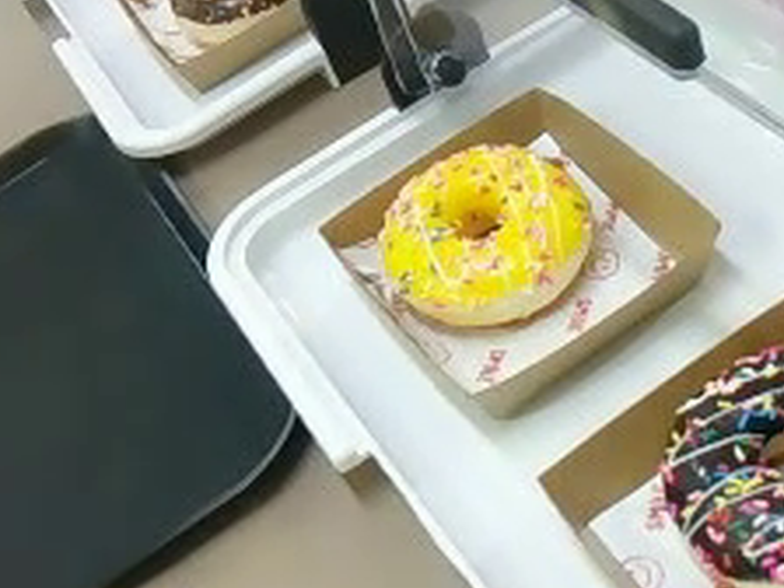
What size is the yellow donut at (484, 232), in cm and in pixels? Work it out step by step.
Physical span ~ 9.2 cm
Edge pixels: (383, 238), (589, 238)
Apparent span = 589 - 383 = 206 px
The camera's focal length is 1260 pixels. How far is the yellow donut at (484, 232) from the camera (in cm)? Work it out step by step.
Distance = focal length * physical span / apparent span = 1260 * 9.2 / 206 = 56.3 cm
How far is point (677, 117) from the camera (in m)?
0.613
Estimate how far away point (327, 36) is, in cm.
69.1
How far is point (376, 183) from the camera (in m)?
0.622
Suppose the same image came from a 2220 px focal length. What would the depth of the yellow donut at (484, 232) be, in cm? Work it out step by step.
Distance = focal length * physical span / apparent span = 2220 * 9.2 / 206 = 99.1 cm
